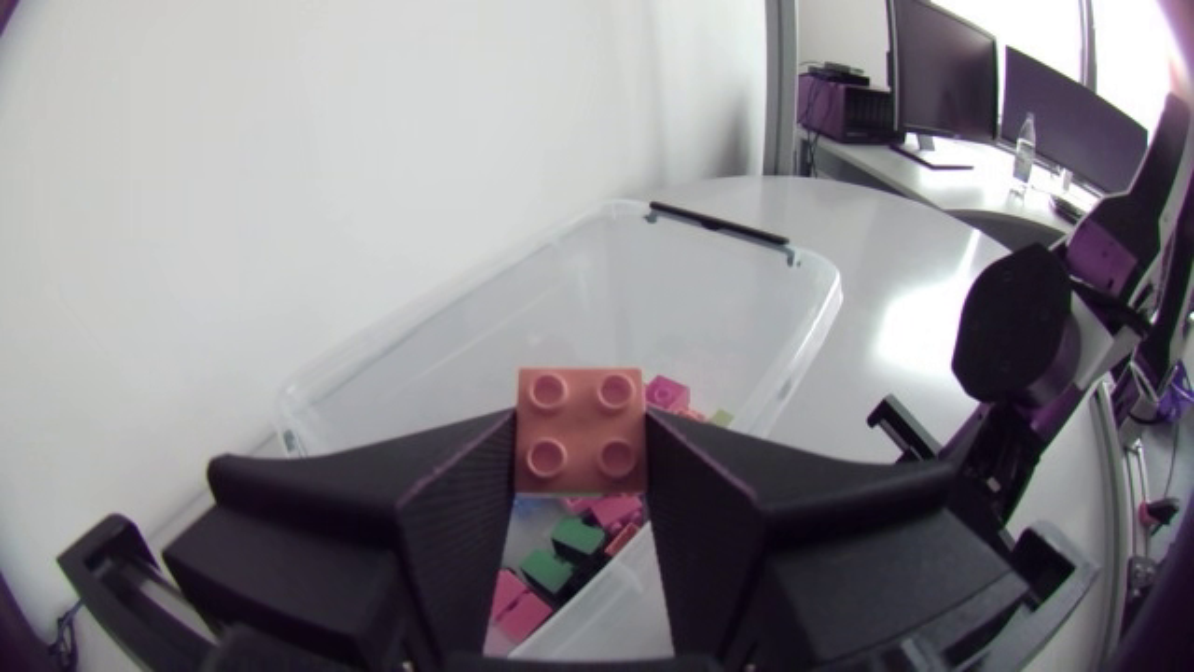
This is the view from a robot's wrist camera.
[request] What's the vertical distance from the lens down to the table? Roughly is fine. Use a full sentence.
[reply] The camera is 30 cm above the table.
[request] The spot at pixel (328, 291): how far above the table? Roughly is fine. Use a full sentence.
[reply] Relative to the table, the height of the spot at pixel (328, 291) is 10 cm.
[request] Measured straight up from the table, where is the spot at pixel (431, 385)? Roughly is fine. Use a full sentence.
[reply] Measured up from the table, the spot at pixel (431, 385) is at 13 cm.
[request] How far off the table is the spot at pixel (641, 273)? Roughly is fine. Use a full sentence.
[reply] Relative to the table, the height of the spot at pixel (641, 273) is 13 cm.
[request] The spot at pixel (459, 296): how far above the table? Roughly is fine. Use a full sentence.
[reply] The spot at pixel (459, 296) is 17 cm above the table.
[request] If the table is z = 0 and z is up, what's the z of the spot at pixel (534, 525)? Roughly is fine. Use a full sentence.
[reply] Relative to the table, the height of the spot at pixel (534, 525) is 0 cm.
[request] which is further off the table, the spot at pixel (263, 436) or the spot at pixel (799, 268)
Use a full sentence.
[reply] Of the spot at pixel (263, 436) and the spot at pixel (799, 268), the spot at pixel (799, 268) is higher.
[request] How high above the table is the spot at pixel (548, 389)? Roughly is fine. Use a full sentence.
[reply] Relative to the table, the height of the spot at pixel (548, 389) is 22 cm.
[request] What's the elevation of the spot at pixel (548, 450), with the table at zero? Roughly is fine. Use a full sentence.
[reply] Relative to the table, the height of the spot at pixel (548, 450) is 22 cm.
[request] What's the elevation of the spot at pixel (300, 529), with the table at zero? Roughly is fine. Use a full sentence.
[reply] The spot at pixel (300, 529) is 25 cm above the table.
